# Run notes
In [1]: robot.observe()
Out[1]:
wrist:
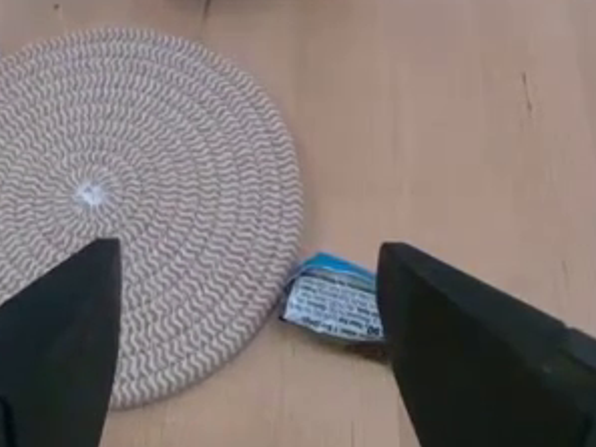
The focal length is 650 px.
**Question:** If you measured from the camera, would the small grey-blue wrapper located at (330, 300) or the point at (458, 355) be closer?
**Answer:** The point at (458, 355), it seems.

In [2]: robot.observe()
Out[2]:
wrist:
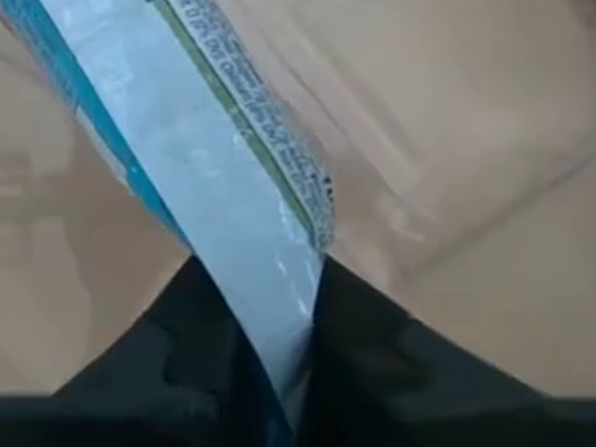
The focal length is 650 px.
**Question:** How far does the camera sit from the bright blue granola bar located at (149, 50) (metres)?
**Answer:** About 0.081 m.

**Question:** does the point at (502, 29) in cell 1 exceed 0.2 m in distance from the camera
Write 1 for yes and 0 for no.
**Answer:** 1

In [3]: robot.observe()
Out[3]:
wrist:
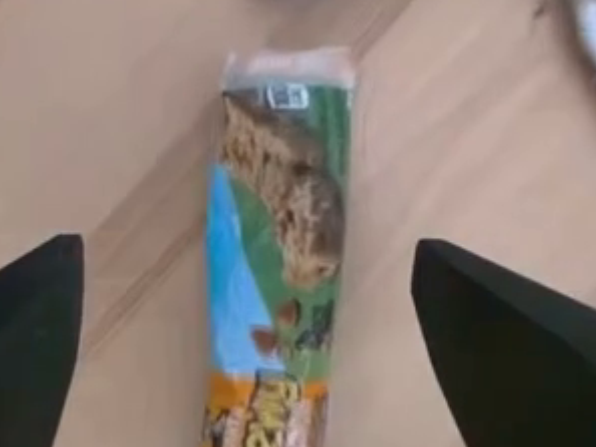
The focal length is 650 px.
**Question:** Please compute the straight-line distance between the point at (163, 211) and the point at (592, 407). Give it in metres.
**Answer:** Approximately 0.132 m.

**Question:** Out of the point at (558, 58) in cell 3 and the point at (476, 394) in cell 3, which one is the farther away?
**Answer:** The point at (558, 58) in cell 3, I'd say.

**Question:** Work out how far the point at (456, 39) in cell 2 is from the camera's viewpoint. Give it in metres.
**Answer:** I'd estimate 0.194 m.

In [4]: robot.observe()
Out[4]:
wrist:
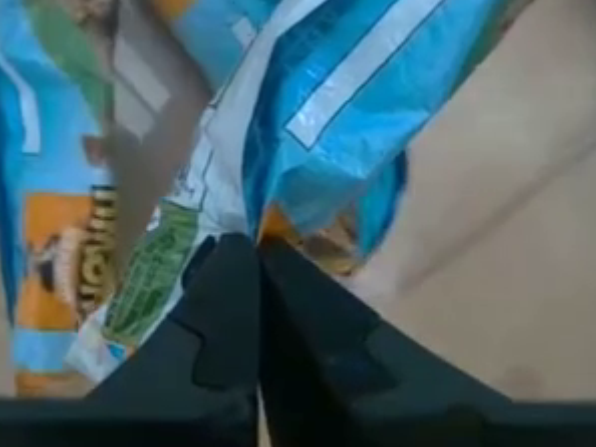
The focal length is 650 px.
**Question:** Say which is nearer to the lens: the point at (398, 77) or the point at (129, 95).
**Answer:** Going with the point at (398, 77).

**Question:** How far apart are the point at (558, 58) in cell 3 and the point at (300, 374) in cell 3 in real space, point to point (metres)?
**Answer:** Around 0.116 m.

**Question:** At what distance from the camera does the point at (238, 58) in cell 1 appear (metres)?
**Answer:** The point at (238, 58) in cell 1 sits about 0.341 m away.

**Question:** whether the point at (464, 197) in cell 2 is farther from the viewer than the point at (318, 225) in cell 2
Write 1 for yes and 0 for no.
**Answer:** 1

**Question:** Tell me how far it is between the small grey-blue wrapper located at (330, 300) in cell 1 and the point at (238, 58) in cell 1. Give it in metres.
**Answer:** Just about 0.143 m.

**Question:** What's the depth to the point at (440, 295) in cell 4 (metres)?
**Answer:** It's roughly 0.208 m from the lens.

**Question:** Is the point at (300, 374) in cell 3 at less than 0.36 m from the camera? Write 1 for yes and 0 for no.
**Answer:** 1

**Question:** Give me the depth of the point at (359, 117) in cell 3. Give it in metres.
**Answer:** Its depth is about 0.191 m.

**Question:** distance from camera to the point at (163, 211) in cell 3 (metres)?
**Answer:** It's 0.185 m away.

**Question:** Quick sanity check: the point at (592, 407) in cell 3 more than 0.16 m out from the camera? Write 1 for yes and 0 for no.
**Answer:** 0

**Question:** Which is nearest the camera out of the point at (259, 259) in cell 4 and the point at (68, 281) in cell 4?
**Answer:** Going with the point at (259, 259) in cell 4.

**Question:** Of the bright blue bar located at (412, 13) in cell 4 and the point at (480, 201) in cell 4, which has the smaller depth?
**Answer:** the bright blue bar located at (412, 13) in cell 4

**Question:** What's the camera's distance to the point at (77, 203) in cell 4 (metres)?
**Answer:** Close to 0.140 m.

